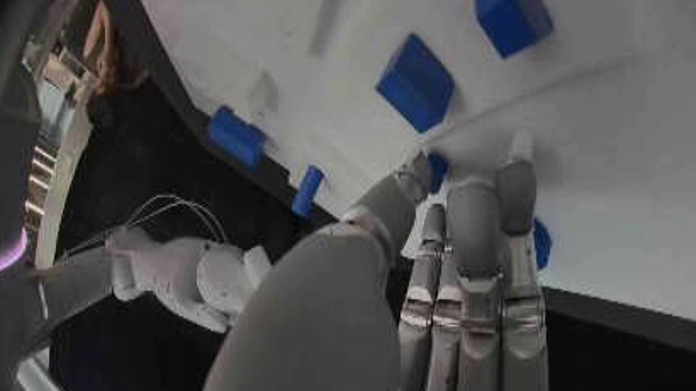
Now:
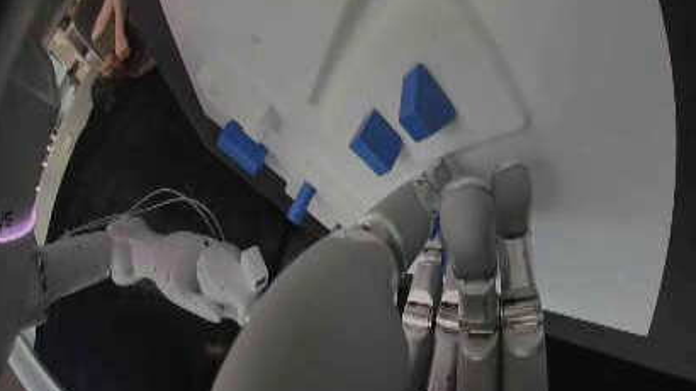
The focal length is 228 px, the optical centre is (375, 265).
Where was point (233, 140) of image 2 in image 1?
[225, 128]
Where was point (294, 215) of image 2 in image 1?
[298, 207]
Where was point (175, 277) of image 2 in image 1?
[176, 287]
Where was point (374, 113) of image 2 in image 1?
[412, 39]
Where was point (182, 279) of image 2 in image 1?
[183, 288]
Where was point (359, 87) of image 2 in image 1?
[386, 7]
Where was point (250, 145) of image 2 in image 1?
[244, 131]
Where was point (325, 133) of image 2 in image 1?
[333, 95]
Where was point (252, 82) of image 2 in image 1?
[238, 44]
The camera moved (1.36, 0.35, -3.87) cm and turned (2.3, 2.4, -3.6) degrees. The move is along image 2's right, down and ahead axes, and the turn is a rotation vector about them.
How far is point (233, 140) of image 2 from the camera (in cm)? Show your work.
Match in image 1: (225, 128)
Lens distortion: too large to triangulate
Estimated depth ≈ 23.0 cm
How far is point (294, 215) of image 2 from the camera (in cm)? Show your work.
Match in image 1: (298, 207)
Lens distortion: too large to triangulate
Estimated depth ≈ 23.1 cm
